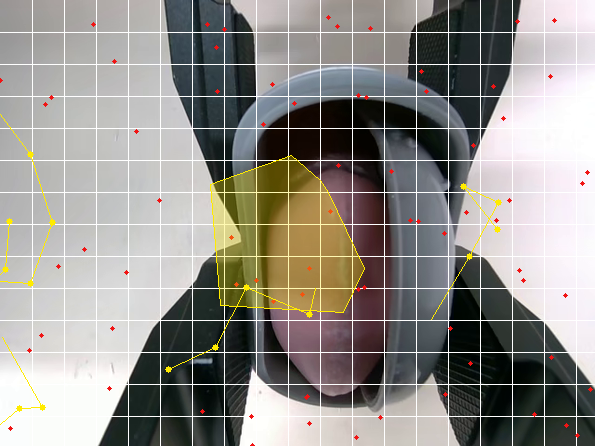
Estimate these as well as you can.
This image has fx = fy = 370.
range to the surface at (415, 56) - 3.5 inches.
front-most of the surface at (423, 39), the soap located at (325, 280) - The soap located at (325, 280).
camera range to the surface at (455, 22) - 2.8 inches.
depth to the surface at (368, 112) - 2.5 inches.
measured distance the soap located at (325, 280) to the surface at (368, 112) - 1.2 inches.
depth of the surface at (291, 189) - 2.5 inches.
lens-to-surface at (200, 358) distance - 2.2 inches.
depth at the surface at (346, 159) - 2.5 inches.
